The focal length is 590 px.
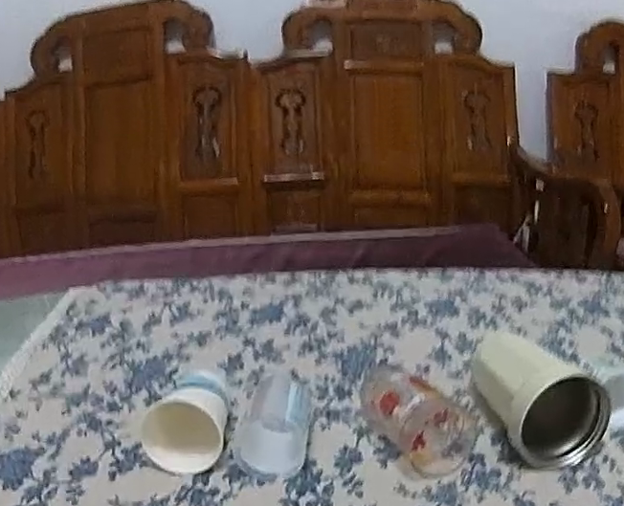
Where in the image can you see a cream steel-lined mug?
[538, 398]

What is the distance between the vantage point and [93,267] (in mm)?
1370

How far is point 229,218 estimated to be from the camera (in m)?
1.549

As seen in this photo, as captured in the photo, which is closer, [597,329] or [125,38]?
[597,329]

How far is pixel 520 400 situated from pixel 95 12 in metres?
1.539

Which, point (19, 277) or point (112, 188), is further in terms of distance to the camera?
point (112, 188)

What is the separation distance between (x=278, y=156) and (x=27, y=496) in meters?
1.213

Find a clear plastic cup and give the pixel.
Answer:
(275, 422)

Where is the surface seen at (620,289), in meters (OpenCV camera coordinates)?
(0.491, 0.036, 0.851)

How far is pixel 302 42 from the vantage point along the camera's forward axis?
1523mm

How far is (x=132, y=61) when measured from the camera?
4.987ft

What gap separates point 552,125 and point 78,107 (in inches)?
51.39

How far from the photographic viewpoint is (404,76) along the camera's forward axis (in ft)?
5.003

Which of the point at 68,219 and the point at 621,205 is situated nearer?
the point at 621,205

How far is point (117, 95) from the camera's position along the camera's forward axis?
1.532 metres

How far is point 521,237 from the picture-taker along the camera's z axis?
1398 millimetres

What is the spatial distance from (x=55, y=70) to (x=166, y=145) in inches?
16.43

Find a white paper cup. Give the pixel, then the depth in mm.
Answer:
(189, 427), 461 mm

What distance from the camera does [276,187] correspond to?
1.541 m

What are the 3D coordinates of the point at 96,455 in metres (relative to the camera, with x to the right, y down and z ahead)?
(-0.199, 0.176, 0.486)
